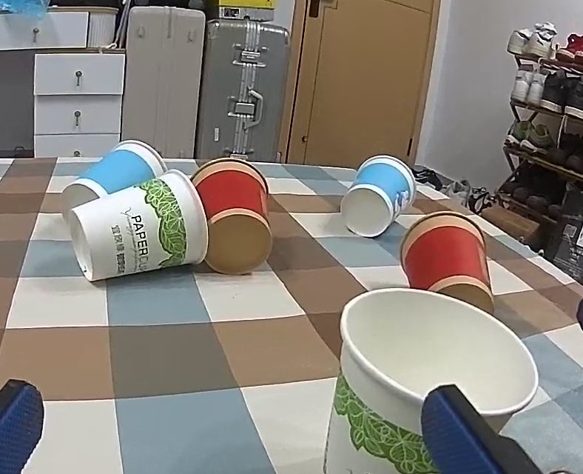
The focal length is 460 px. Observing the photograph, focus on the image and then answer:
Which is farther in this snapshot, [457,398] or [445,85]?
[445,85]

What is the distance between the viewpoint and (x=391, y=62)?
254.8 centimetres

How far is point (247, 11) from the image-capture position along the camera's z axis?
1758mm

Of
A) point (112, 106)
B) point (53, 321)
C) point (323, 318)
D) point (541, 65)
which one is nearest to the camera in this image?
point (53, 321)

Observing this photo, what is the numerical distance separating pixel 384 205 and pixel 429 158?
8.405ft

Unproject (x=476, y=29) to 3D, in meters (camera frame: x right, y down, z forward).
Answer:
(1.113, -1.206, 2.318)

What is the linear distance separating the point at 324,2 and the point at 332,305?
7.689 feet

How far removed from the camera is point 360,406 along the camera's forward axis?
136 mm

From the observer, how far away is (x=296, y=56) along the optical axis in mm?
2316

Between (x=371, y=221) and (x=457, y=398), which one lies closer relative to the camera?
(x=457, y=398)

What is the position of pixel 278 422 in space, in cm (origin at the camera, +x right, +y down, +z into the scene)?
(-0.5, 9.1, 21.2)

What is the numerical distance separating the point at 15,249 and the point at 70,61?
144.2 centimetres

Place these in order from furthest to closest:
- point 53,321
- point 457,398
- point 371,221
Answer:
point 371,221 → point 53,321 → point 457,398

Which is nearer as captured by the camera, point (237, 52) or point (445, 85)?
point (237, 52)

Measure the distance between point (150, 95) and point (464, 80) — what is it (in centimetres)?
182.6

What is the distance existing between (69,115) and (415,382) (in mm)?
1712

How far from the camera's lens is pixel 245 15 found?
69.31 inches

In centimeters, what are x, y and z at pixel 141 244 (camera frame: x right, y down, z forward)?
(-10.0, 0.4, 29.3)

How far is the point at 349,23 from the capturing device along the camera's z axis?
7.728 ft

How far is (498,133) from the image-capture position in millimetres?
2250

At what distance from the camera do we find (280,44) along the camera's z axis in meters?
1.74

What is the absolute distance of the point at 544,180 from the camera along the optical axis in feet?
6.01

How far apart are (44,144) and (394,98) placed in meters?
1.99
